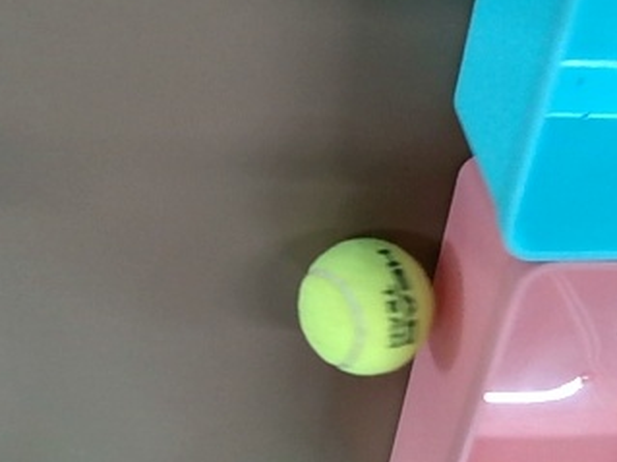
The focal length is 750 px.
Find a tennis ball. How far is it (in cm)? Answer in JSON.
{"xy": [366, 294], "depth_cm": 33.8}
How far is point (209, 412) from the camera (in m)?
0.448
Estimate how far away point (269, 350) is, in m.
0.425
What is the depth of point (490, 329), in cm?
30.5
